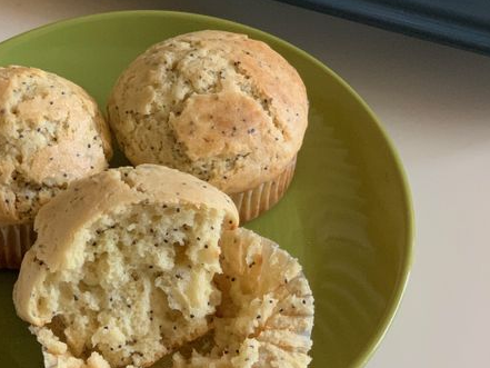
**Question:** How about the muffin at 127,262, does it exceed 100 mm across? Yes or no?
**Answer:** no

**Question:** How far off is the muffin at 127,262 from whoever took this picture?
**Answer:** 425 mm

